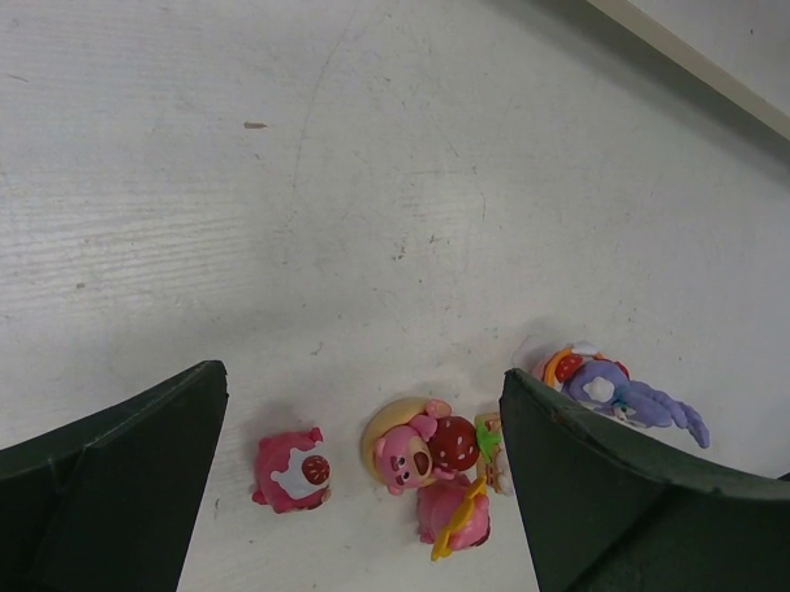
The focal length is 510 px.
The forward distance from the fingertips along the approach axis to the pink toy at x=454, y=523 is 1cm.
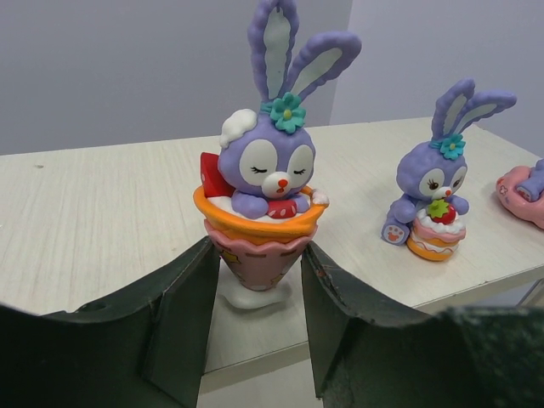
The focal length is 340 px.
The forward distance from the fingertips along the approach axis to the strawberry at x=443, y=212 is 2cm.
